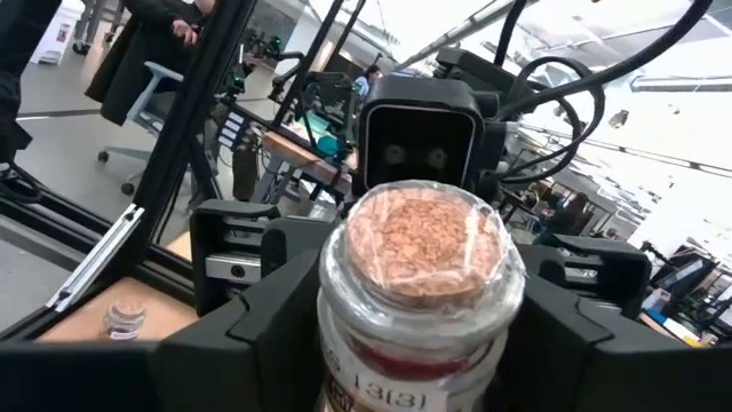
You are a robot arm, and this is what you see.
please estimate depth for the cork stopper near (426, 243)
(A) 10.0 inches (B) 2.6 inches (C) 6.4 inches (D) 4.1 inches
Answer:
(B)
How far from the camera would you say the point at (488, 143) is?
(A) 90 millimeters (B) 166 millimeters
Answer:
(B)
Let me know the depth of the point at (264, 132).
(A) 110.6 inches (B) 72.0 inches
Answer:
(B)
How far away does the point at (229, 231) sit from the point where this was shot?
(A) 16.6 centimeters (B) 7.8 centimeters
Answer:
(A)
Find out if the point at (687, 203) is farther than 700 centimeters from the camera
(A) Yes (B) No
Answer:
(B)
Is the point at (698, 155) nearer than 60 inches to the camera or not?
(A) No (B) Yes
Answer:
(A)
